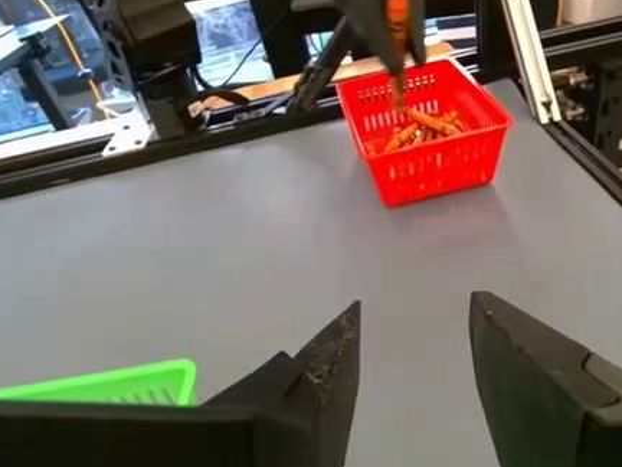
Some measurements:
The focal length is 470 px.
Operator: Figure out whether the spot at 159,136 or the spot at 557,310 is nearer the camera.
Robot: the spot at 557,310
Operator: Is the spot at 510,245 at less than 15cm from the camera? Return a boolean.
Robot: false
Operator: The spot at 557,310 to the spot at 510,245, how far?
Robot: 6.0cm
